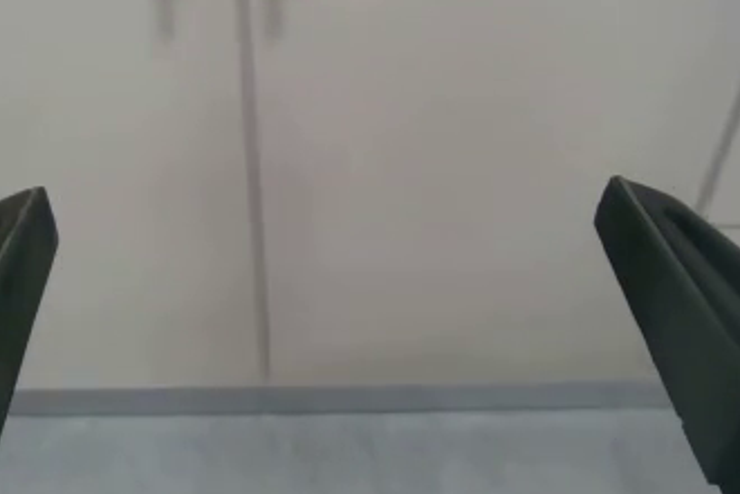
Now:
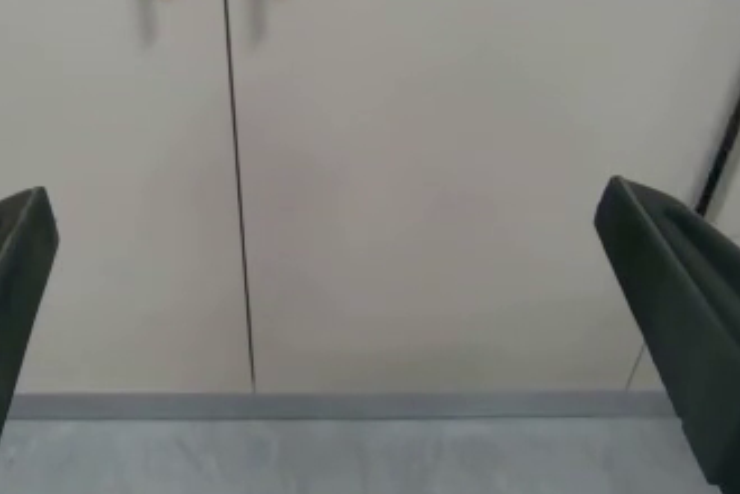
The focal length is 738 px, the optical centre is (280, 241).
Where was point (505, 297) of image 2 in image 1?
[513, 290]
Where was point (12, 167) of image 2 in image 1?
[29, 164]
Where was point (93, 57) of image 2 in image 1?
[110, 54]
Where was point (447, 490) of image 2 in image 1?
[455, 483]
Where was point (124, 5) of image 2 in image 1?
[142, 3]
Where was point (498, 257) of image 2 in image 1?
[506, 250]
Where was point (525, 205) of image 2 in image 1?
[533, 198]
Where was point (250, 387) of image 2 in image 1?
[259, 381]
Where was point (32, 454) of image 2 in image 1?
[43, 452]
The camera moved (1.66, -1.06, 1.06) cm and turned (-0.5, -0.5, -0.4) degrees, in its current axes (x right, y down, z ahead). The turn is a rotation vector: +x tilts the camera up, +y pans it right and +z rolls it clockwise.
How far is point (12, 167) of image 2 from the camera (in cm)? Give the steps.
Match in image 1: (29, 164)
Lens distortion: small
Corrected for the turn = (29, 164) rotated by (0.5, 0.5, 0.4) degrees = (36, 156)
Parallax in x = 36 - 12 = 24 px
Pixels from centre = 36 - 280 = -244 px
Depth = (focal length * move right - pixels from centre * move ahead) / parallax = (738 * 1.66 - (-244) * 1.06) / 24 = (1225.08 - (-258.64)) / 24 = 1483.72 / 24 = 61.8 cm
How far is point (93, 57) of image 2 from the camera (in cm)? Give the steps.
Match in image 1: (110, 54)
Lens distortion: small
Corrected for the turn = (110, 54) rotated by (0.5, 0.5, 0.4) degrees = (118, 46)
Parallax in x = 118 - 93 = 25 px
Pixels from centre = 118 - 280 = -162 px
Depth = (focal length * move right - pixels from centre * move ahead) / parallax = (738 * 1.66 - (-162) * 1.06) / 25 = (1225.08 - (-171.72)) / 25 = 1396.8 / 25 = 55.9 cm
